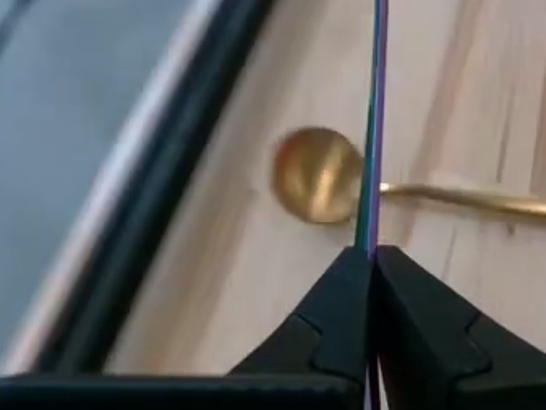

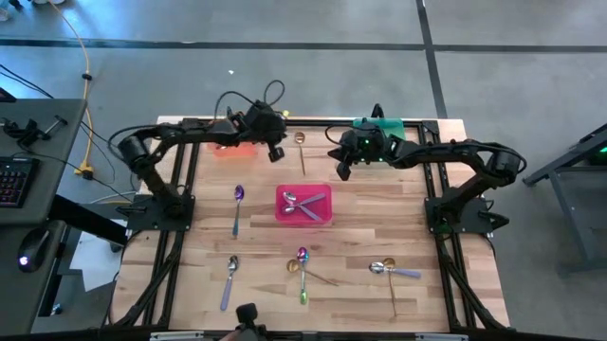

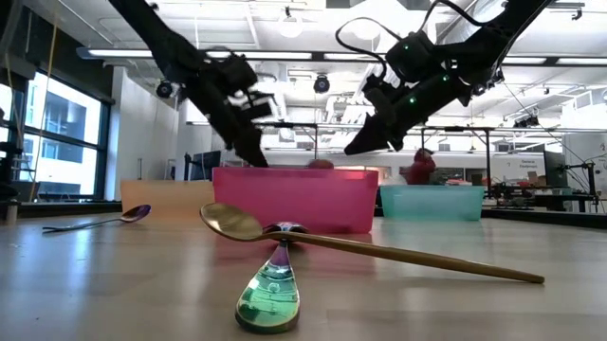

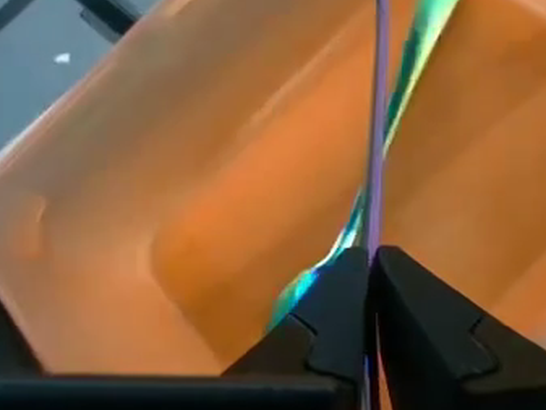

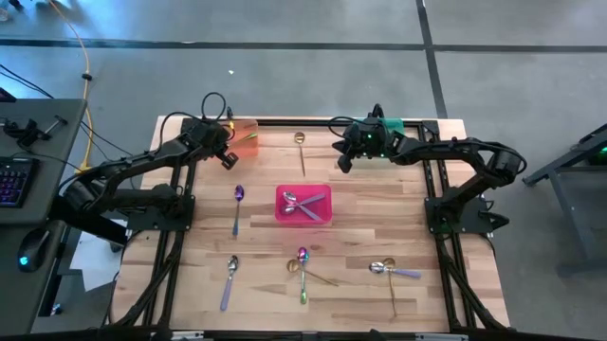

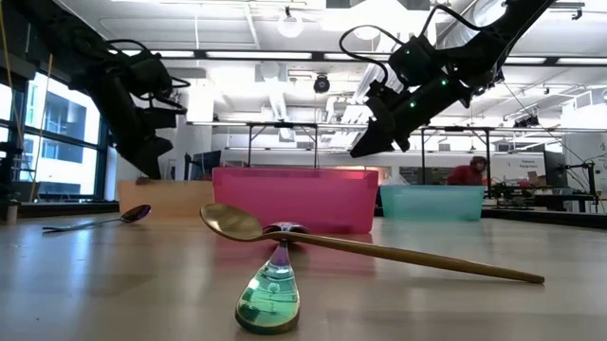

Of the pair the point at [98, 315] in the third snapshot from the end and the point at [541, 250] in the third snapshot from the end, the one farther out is the point at [98, 315] in the third snapshot from the end.
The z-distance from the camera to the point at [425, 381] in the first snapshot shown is 7 centimetres.
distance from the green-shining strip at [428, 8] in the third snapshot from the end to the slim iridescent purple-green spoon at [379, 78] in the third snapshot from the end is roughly 3 centimetres
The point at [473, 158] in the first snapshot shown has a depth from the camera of 20 centimetres.
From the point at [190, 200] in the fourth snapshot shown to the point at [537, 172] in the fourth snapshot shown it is 12 centimetres.
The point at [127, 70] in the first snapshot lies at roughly 149 centimetres from the camera.
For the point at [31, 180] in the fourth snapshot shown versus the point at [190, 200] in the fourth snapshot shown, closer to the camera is the point at [31, 180] in the fourth snapshot shown.
